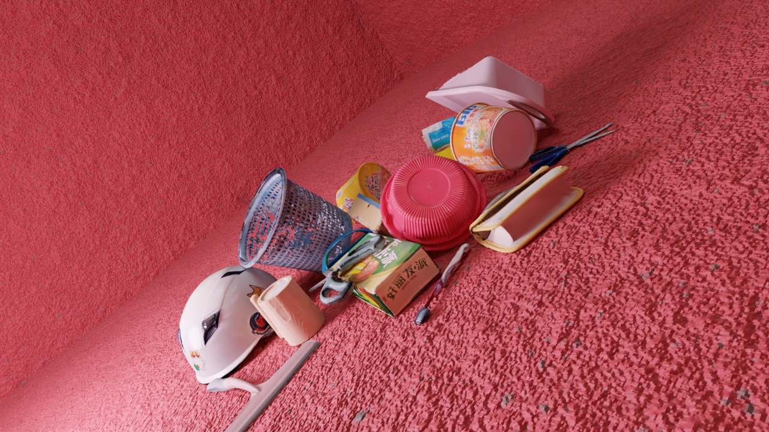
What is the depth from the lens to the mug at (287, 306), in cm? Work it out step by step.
Edge pixels: (269, 285), (310, 337)
Real size parallel to the image plane ≈ 12.5 cm
Apparent size = √((310 − 269)² + (337 − 285)²) = 66 px
Focal length ≈ 550 px
Depth = focal length × real size ÷ apparent size = 550 × 12.5 ÷ 66 = 104.2 cm
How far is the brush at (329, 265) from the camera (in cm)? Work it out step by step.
Edge pixels: (322, 272), (371, 230)
Real size parallel to the image plane ≈ 13.8 cm
Apparent size = √((371 − 322)² + (272 − 230)²) = 65 px
Depth = focal length × real size ÷ apparent size = 550 × 13.8 ÷ 65 = 116.8 cm
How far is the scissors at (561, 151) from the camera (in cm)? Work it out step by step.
Edge pixels: (531, 166), (613, 132)
Real size parallel to the image plane ≈ 16.5 cm
Apparent size = √((613 − 531)² + (166 − 132)²) = 89 px
Depth = focal length × real size ÷ apparent size = 550 × 16.5 ÷ 89 = 102.0 cm
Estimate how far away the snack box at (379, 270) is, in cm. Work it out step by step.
Edge pixels: (358, 298), (414, 242)
Real size parallel to the image plane ≈ 14.1 cm
Apparent size = √((414 − 358)² + (298 − 242)²) = 79 px
Depth = focal length × real size ÷ apparent size = 550 × 14.1 ÷ 79 = 98.2 cm
